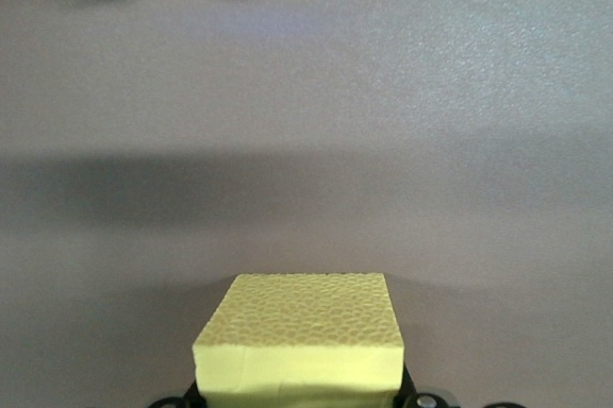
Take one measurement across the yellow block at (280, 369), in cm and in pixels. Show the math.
Real span ≈ 5.7 cm
Opposite edges: (196, 369), (401, 369)
Span in pixels = 401 − 196 = 205 px
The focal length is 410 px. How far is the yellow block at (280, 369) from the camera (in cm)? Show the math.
Distance = focal length × real span ÷ span in pixels = 410 × 5.7 ÷ 205 = 11.4 cm
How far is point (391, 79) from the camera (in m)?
0.153
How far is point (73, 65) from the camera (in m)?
0.151
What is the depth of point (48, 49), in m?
0.150
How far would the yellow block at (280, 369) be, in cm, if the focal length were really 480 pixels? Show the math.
Distance = focal length × real span ÷ span in pixels = 480 × 5.7 ÷ 205 = 13.3 cm
